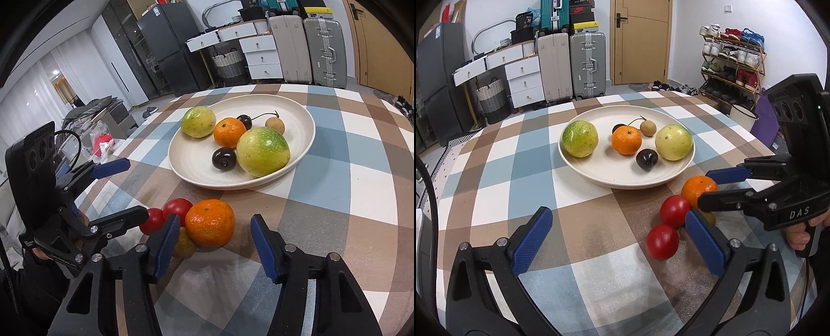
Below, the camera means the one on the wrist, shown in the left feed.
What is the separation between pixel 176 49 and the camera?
1.461 meters

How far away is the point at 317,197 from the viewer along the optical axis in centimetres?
12.7

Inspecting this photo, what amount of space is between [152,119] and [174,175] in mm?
313

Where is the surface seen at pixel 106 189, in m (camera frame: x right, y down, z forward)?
(-0.218, 0.022, 0.269)

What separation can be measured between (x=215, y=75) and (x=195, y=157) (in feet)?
6.909

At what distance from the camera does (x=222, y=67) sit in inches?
57.41

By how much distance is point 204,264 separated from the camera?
0.412 feet

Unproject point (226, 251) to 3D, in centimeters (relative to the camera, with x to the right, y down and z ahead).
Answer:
(1.0, 6.3, 12.7)

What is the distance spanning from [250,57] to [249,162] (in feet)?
5.444

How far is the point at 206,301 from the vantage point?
10.2 cm

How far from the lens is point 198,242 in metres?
0.117

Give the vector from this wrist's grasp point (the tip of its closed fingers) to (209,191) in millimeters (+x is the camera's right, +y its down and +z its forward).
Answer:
(-6, -23, 49)

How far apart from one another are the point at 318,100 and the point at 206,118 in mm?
216

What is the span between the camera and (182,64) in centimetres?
162.7

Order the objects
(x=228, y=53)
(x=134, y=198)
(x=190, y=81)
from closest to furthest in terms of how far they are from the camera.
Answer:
(x=134, y=198), (x=228, y=53), (x=190, y=81)

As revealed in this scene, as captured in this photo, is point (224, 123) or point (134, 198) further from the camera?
point (134, 198)

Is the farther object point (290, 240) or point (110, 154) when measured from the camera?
point (110, 154)

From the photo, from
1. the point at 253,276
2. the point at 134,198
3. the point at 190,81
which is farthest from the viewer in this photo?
the point at 190,81

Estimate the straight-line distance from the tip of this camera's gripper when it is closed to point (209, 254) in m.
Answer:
0.031

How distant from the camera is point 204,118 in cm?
21.4

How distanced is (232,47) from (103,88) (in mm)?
2701

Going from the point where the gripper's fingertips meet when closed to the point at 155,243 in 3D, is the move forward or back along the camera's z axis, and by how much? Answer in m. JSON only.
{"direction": "back", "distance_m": 0.048}

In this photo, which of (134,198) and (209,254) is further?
(134,198)

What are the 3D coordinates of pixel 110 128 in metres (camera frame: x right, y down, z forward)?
(-0.888, -0.435, 1.101)

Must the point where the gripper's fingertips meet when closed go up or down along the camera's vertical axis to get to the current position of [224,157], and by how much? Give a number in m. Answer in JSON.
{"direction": "up", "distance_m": 0.060}

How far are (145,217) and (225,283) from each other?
0.087m

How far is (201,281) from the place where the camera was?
0.378 feet
